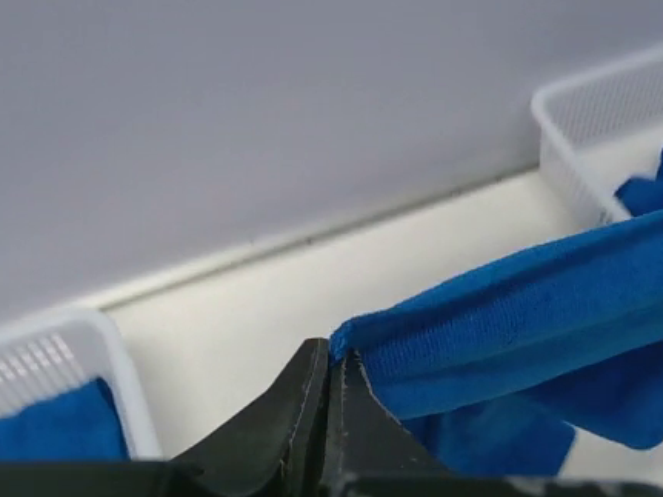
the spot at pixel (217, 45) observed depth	46.4 centimeters
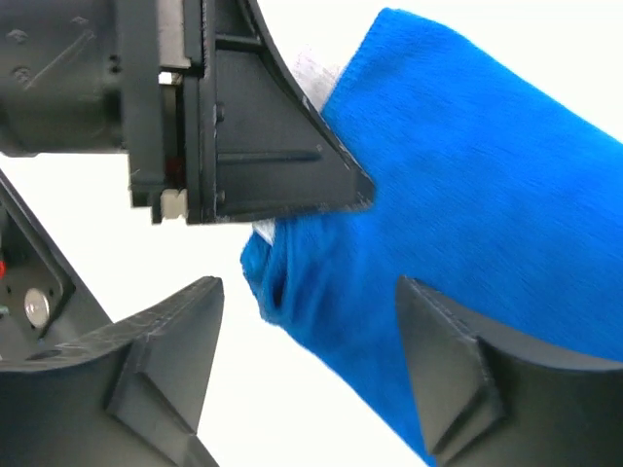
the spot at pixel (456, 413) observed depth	9.3 centimeters
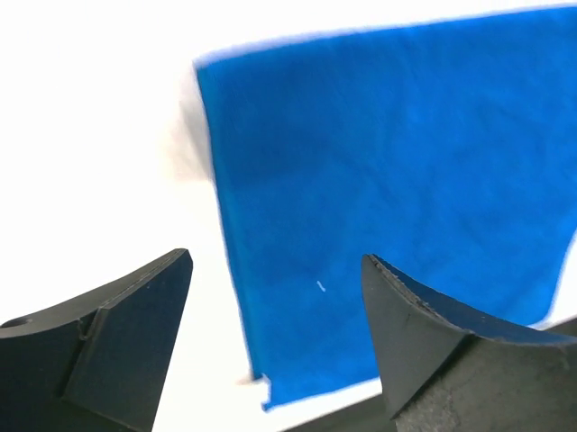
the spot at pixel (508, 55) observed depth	21.5 centimeters
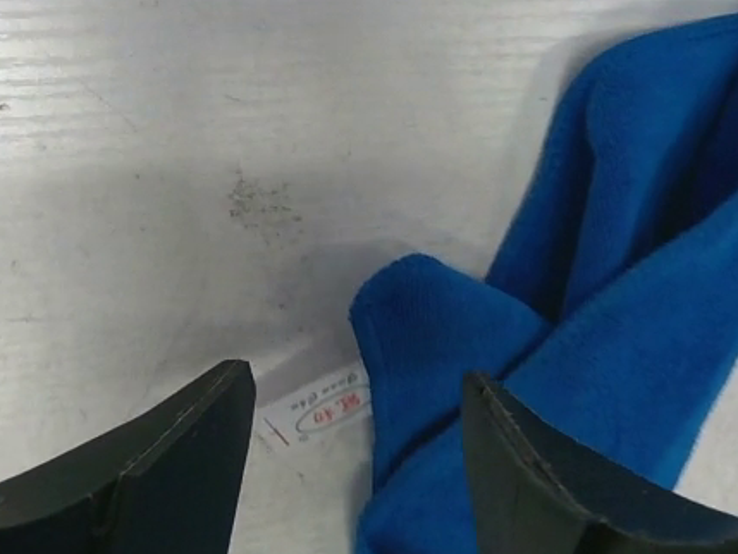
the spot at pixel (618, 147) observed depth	17.3 centimeters
